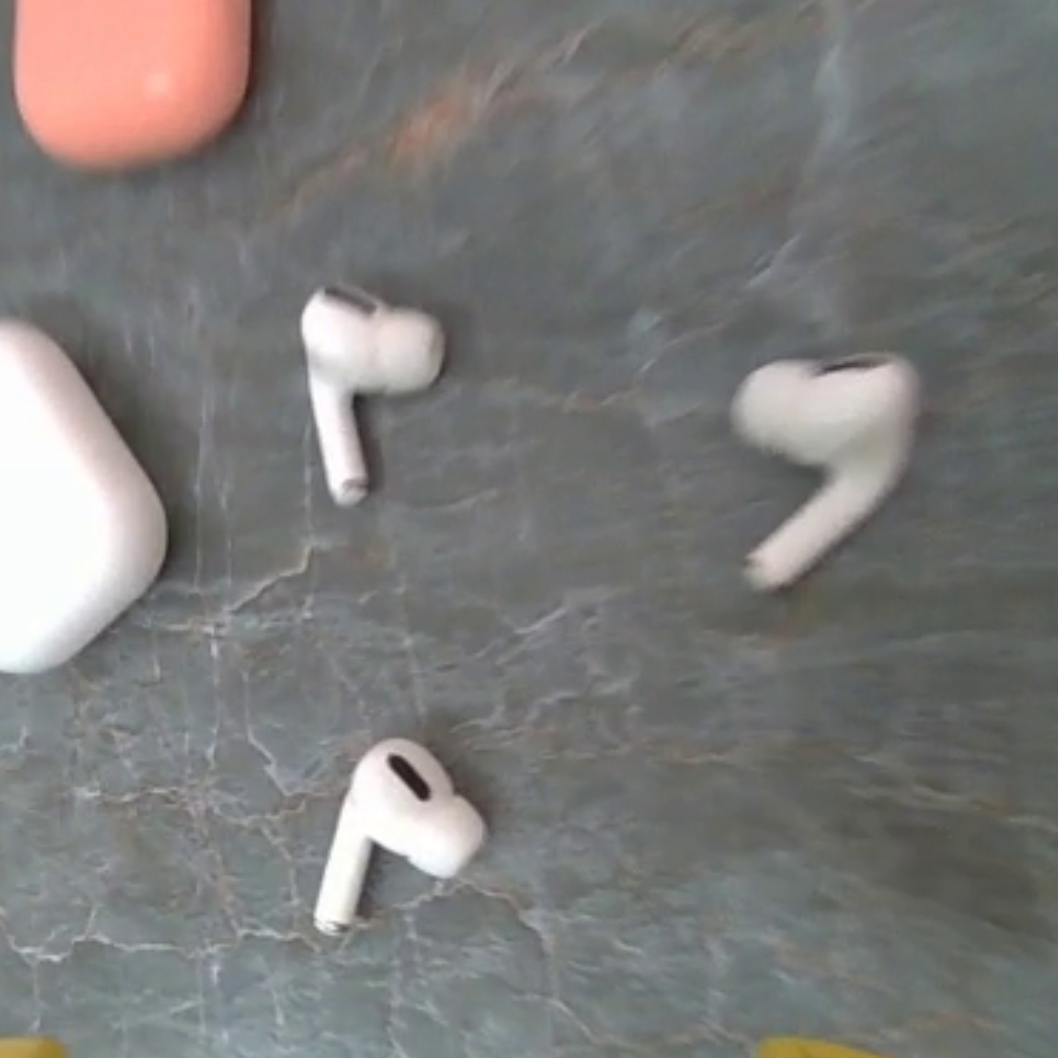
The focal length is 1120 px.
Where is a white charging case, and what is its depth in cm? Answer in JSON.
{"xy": [24, 506], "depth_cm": 18.7}
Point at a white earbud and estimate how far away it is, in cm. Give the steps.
Location: (366, 343)
Edge pixels: (312, 399), (436, 380)
Size in pixels = √((436 − 312)² + (399 − 380)²) = 125 px
Physical size ≈ 2.1 cm
Distance = focal length × physical size ÷ size in pixels = 1120 × 2.1 ÷ 125 = 18.8 cm
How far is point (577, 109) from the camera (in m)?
0.17
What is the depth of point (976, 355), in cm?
14.9
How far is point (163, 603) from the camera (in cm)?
19.7
